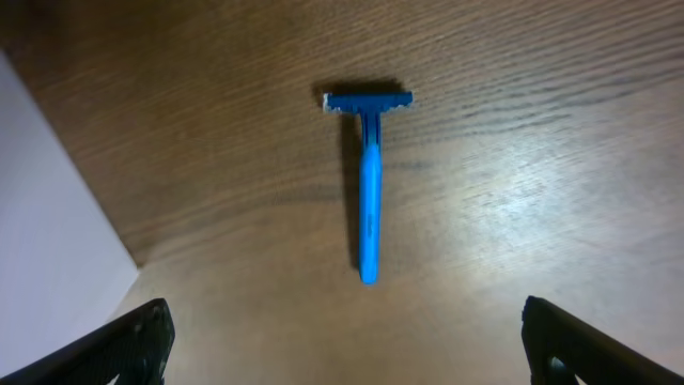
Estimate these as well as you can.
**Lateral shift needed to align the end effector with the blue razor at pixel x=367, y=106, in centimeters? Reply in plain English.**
The left/right gap between the gripper fingers and the blue razor at pixel x=367, y=106 measures 1.3cm to the right.

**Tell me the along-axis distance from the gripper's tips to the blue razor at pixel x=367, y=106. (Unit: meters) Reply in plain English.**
The approach-axis offset between the TCP and the blue razor at pixel x=367, y=106 is 0.097m.

